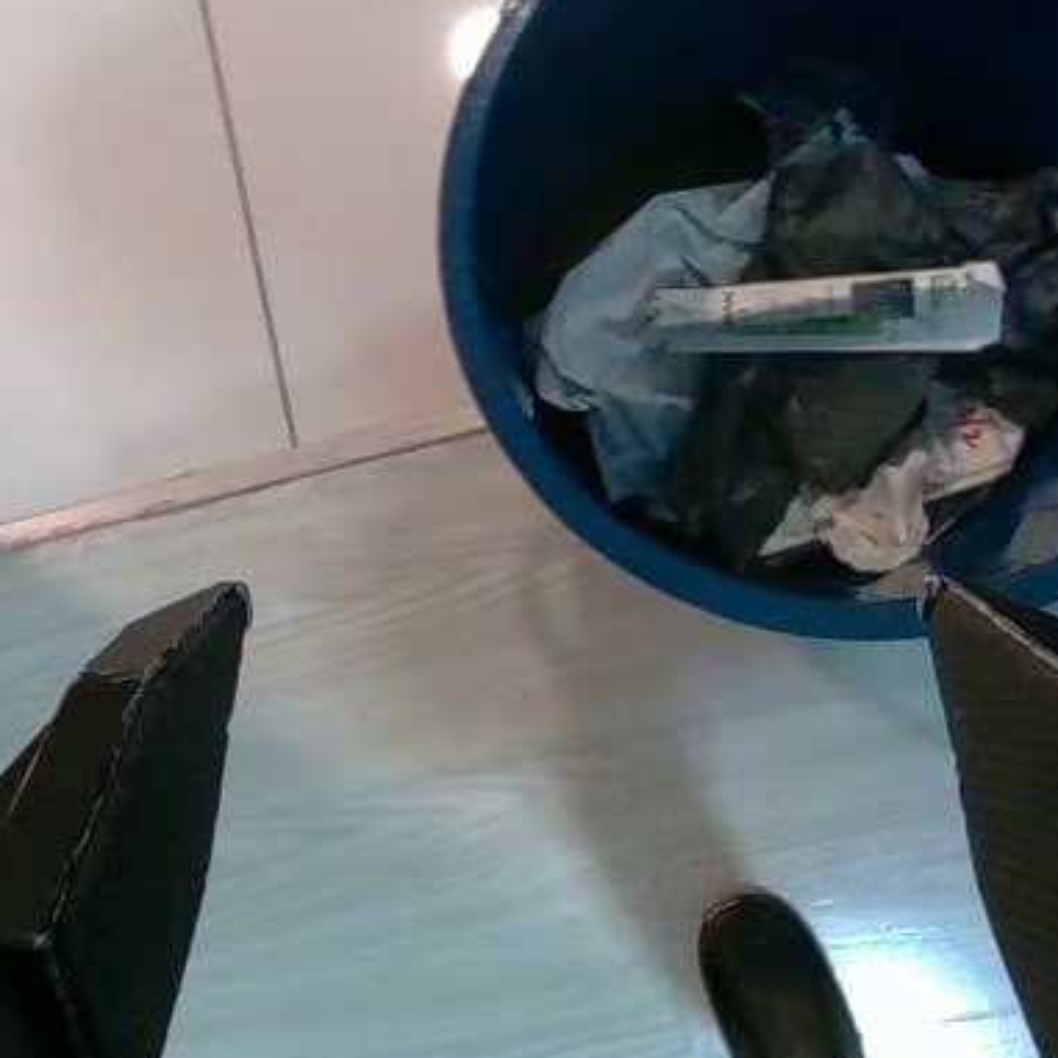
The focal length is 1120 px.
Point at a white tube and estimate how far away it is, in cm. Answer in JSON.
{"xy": [831, 306], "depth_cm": 45.3}
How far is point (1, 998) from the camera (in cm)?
6.5
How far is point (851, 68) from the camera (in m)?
0.514
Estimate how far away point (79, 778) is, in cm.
7.6
